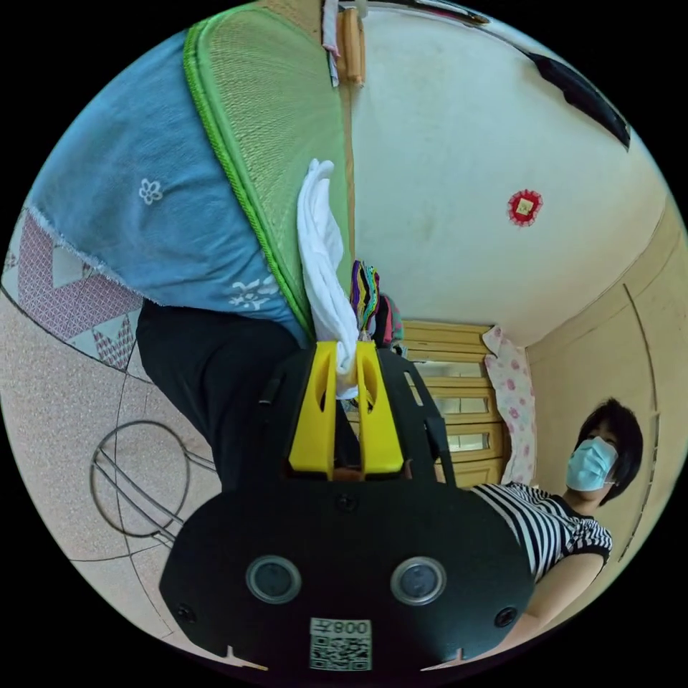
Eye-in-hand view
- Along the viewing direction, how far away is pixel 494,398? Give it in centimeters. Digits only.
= 197.4
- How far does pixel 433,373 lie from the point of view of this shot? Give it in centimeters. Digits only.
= 217.7
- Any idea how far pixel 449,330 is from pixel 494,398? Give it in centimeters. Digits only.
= 100.0
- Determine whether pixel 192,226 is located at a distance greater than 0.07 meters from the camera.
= yes
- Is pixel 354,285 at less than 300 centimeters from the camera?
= yes
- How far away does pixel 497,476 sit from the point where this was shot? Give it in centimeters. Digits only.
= 161.9
